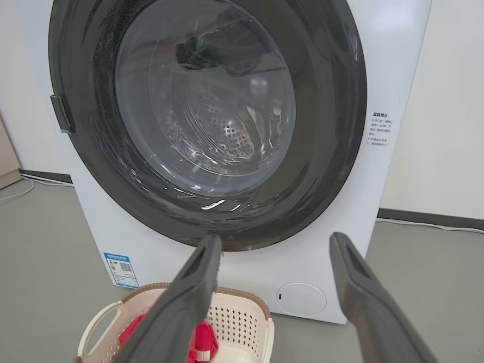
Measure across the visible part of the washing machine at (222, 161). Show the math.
True size ≈ 57.1 cm
Endpoints: (67, 161), (391, 161)
Apparent size = 391 - 67 = 324 px
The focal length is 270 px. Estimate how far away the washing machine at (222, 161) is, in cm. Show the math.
Depth = focal length · true size / apparent size = 270 · 57.1 / 324 = 47.6 cm
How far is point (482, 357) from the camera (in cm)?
53.5
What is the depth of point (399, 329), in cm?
6.4
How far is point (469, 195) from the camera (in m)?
0.83
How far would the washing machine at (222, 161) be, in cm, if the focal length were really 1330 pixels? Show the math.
Depth = focal length · true size / apparent size = 1330 · 57.1 / 324 = 234.4 cm
